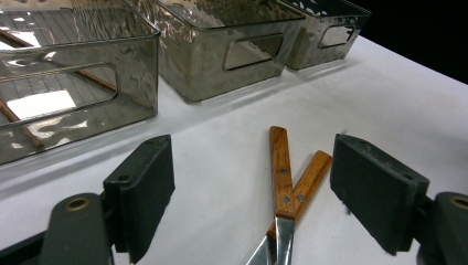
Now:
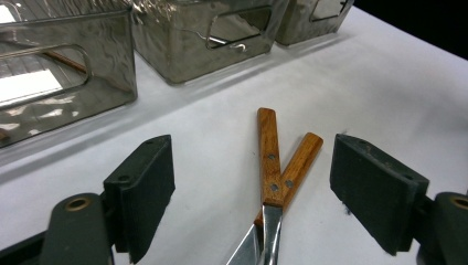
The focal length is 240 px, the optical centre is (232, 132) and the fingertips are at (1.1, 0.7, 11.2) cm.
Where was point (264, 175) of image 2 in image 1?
[276, 188]
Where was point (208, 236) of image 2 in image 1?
[221, 246]
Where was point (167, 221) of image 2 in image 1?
[180, 229]
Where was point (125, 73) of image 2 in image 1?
[147, 91]
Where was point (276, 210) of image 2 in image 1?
[288, 222]
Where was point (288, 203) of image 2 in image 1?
[300, 217]
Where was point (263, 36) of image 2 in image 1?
[274, 61]
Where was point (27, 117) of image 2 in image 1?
[59, 127]
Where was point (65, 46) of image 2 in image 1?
[100, 65]
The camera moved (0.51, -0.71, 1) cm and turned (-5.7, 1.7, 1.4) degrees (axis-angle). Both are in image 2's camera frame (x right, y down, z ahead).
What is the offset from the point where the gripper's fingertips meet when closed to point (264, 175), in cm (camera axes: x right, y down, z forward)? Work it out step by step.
In image 1: (276, 188)
Lens distortion: small
With the camera's turn undone = (276, 188) rotated by (5.7, -1.7, -1.4) degrees = (269, 162)
Disparity in y = 162 − 175 = -13 px
Pixels from centre = 162 − 132 = 30 px
Depth = (focal length × move down − pixels from centre × move ahead) ÷ disparity = (240 × (-0.71) − 30 × 1) ÷ (-13) = (-170.4 − 30) ÷ (-13) = -200.4 ÷ (-13) = 15.4 cm
Right of the camera = (x − centre x) × depth ÷ focal length = (264 − 232) × 15.4 ÷ 240 = 2.1 cm
Down from the camera = (y − centre y) × depth ÷ focal length = (175 − 132) × 15.4 ÷ 240 = 2.8 cm
From the fingertips = (right, down, depth) − fingertips = (2.1, 2.8, 15.4) − (1.1, 0.7, 11.2) = (1.0, 2.1, 4.2) cm
Is that point where the fingertips would close? no
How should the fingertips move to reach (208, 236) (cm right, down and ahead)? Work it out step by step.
In image 1: (221, 246)
Lens distortion: small
With the camera's turn undone = (221, 246) rotated by (5.7, -1.7, -1.4) degrees = (217, 218)
Disparity in y = 218 − 236 = -18 px
Pixels from centre = 218 − 132 = 86 px
Depth = (focal length × move down − pixels from centre × move ahead) ÷ disparity = (240 × (-0.71) − 86 × 1) ÷ (-18) = (-170.4 − 86) ÷ (-18) = -256.4 ÷ (-18) = 14.2 cm
Right of the camera = (x − centre x) × depth ÷ focal length = (208 − 232) × 14.2 ÷ 240 = -1.4 cm
Down from the camera = (y − centre y) × depth ÷ focal length = (236 − 132) × 14.2 ÷ 240 = 6.2 cm
From the fingertips = (right, down, depth) − fingertips = (-1.4, 6.2, 14.2) − (1.1, 0.7, 11.2) = (-2.5, 5.5, 3.0) cm
Is that point where the fingertips would close? no
